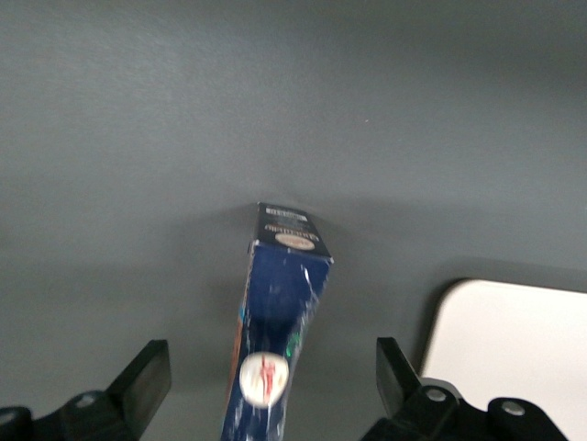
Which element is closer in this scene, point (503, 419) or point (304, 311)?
point (503, 419)

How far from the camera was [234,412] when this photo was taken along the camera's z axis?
0.447 feet

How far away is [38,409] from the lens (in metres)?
0.246

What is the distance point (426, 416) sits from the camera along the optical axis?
9.3 centimetres

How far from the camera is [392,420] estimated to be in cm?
8.7

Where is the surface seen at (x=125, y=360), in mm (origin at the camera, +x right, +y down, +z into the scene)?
(-117, 93, 243)

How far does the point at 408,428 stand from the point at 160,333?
0.198 meters

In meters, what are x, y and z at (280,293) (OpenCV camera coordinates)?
(-0.006, 0.024, 0.126)

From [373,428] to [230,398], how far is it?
72 millimetres

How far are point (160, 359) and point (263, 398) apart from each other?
1.71 inches

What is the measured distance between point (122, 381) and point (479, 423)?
10.9 cm

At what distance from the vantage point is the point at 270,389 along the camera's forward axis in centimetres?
13.1

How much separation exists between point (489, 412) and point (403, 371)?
2.8 cm

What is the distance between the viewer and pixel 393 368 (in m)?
0.121

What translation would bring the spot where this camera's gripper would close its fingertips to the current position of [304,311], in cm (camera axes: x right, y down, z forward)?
(1.5, -2.1, -3.5)

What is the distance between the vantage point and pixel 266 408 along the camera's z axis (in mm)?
133

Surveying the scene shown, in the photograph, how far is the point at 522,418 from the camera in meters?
0.091

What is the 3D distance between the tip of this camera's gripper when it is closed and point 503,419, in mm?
98

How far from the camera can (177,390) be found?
24.6cm

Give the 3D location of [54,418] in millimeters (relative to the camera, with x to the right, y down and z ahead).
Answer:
(-70, 56, 102)
